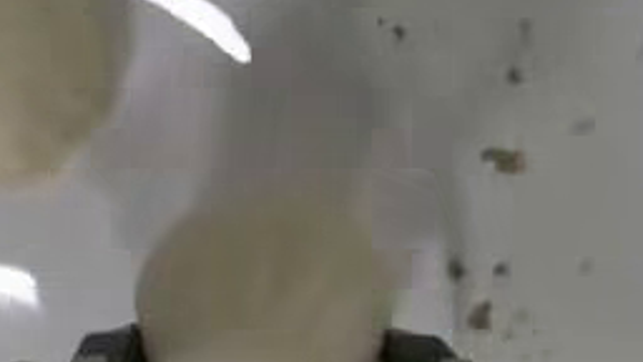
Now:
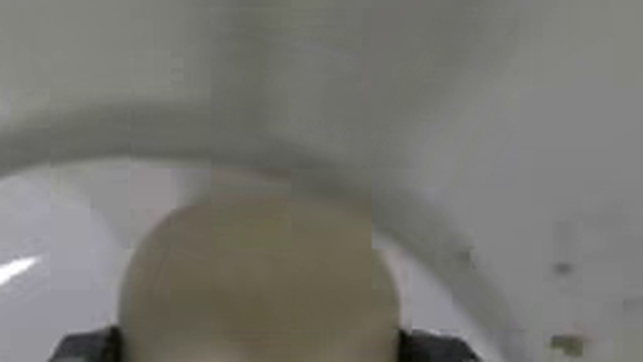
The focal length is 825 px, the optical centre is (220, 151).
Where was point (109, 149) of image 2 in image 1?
out of view
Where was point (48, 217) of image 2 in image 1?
out of view
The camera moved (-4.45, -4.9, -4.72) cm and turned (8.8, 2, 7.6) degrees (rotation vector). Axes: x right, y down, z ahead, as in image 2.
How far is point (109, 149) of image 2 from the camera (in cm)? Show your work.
Same point in image 1: out of view, so can't triangulate
Estimated depth: about 32.8 cm
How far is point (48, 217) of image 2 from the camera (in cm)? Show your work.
Same point in image 1: out of view, so can't triangulate
Estimated depth: about 30.4 cm
